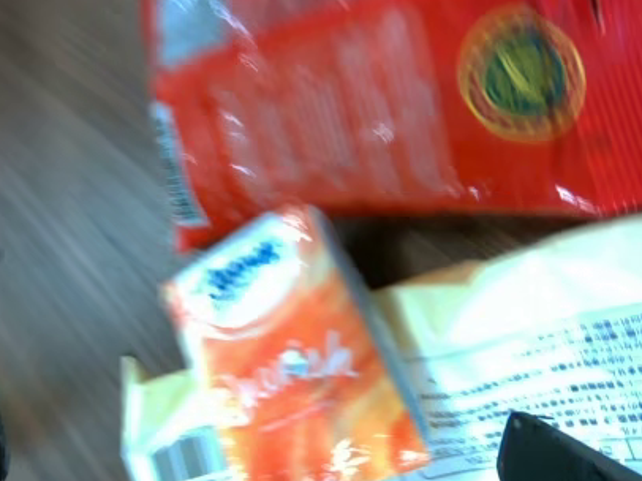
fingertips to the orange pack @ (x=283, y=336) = 4.2cm.
